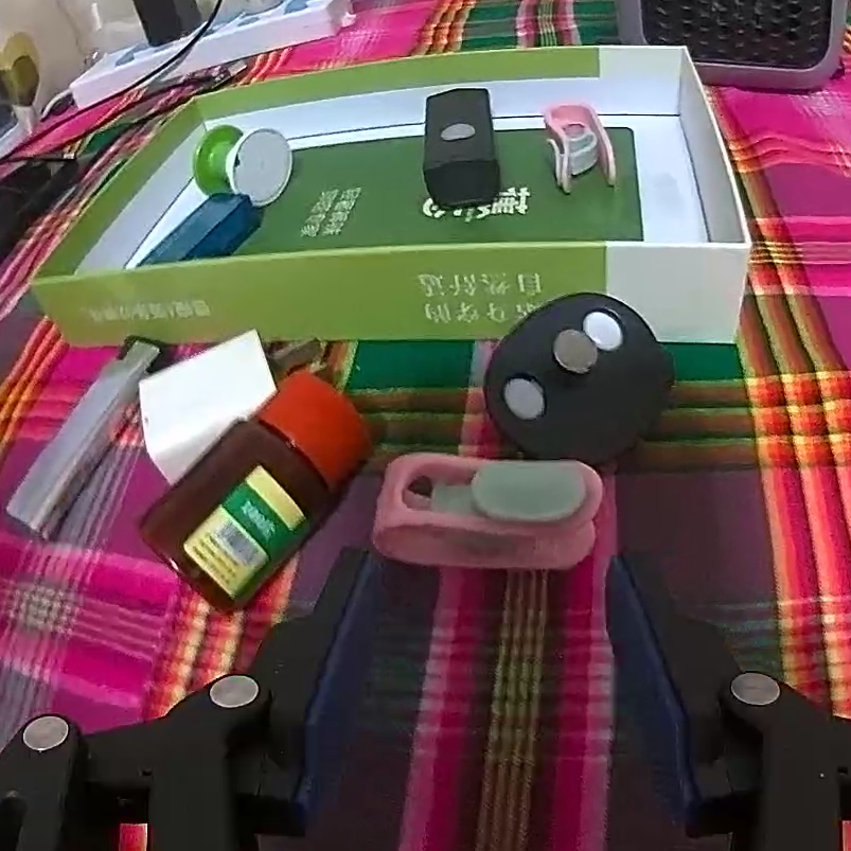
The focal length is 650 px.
To make space for a caption beside the green-and-white spool, away from the pink clip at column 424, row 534, should the image be padded on the right or left edge? left
If someone pokes the left side of the green-and-white spool from the camera's perspective, does it slide closer or farther with respect to the pink clip? closer
First claim: the red cap at column 306, row 410 is not nearer the camera than the green-and-white spool. Second claim: the green-and-white spool is not nearer the camera than the red cap at column 306, row 410. Which is mistaken, the second claim or the first claim? the first claim
